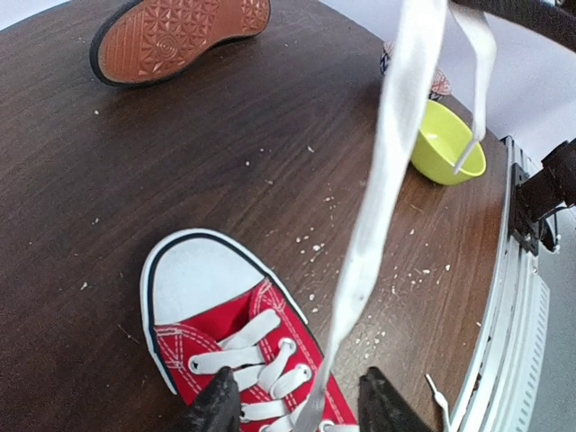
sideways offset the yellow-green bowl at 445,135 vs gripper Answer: 18.7cm right.
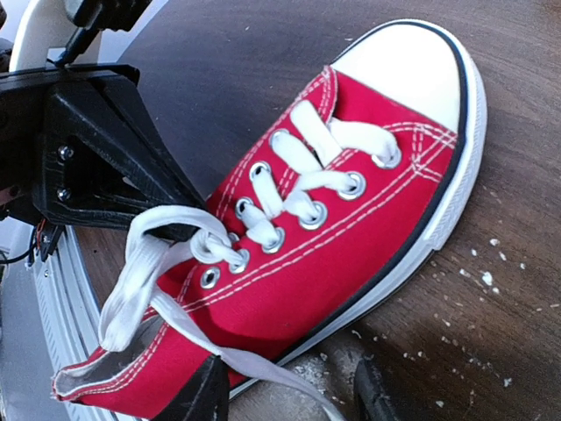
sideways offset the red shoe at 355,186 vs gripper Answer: 2.1cm right.
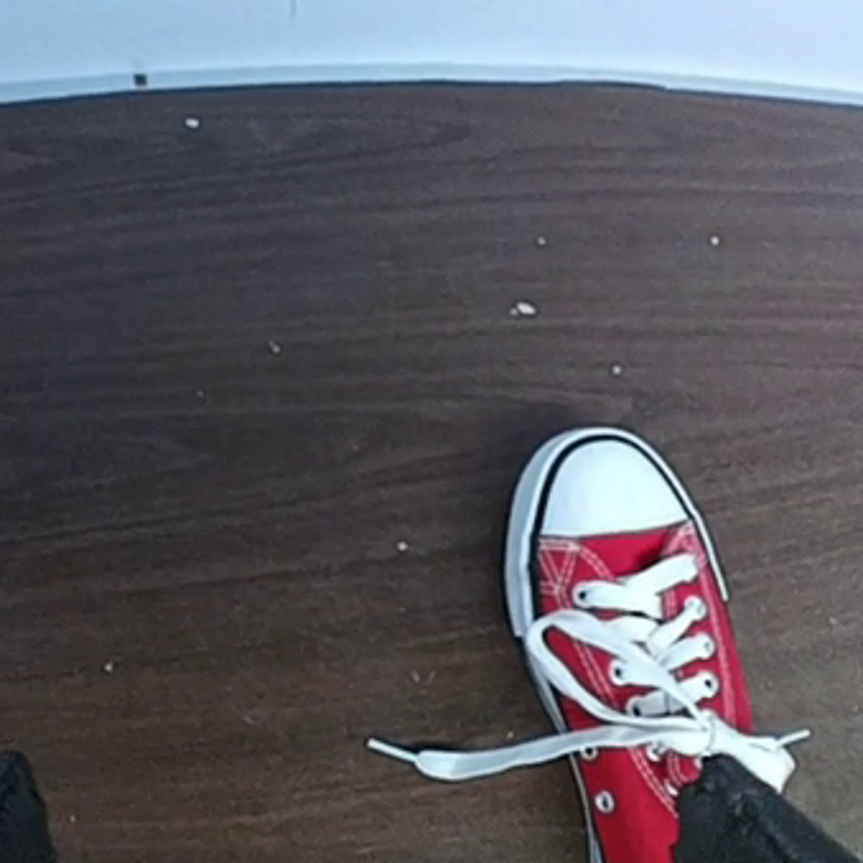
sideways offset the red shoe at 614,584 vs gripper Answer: 9.4cm right.
